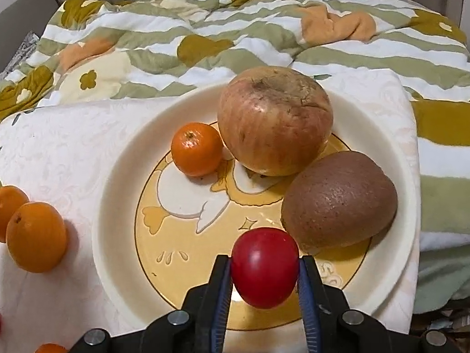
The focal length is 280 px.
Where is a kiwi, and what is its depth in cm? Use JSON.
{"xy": [338, 198], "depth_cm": 13.4}
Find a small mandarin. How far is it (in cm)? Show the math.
Location: (197, 149)
Endpoints: (197, 122), (197, 177)
Size in pixels = 177 - 122 = 55 px
Physical size ~ 3.8 cm
Distance = focal length * physical size / size in pixels = 280 * 3.8 / 55 = 19.3 cm
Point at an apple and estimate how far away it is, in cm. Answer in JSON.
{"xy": [275, 120], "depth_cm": 13.9}
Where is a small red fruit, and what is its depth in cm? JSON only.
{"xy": [265, 266], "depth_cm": 10.6}
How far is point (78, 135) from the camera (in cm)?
26.3
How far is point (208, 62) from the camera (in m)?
0.529
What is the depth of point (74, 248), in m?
0.187
